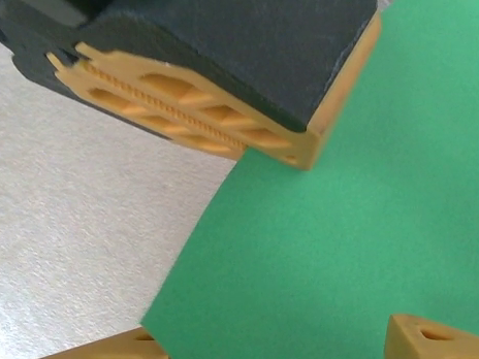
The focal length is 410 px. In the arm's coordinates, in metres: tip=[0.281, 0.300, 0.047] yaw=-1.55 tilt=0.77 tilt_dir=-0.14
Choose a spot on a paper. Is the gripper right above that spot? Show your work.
Paper: pixel (397, 200)
Spot straight below the gripper: (284, 329)
Gap right in the image ≈ 0.037 m
Gap up in the image ≈ 0.040 m
Image right, in the arm's axes = (cos(yaw), sin(yaw)) = (cos(-1.55), sin(-1.55)) = (0.021, -1.000)
Image up, in the arm's axes = (-sin(yaw), cos(yaw)) = (1.000, 0.021)
Move = gap right × image right + gap up × image up = 0.037 × (0.021, -1.000) + 0.040 × (1.000, 0.021) = (0.041, -0.036) m
New position = tip + move = (0.281, 0.300) + (0.041, -0.036) = (0.322, 0.264) m
Distance to move = √(0.041² + (-0.036)²) = 0.055 m
Lined up (within 0.02 m)? 0.055 ≥ 0.02, so no
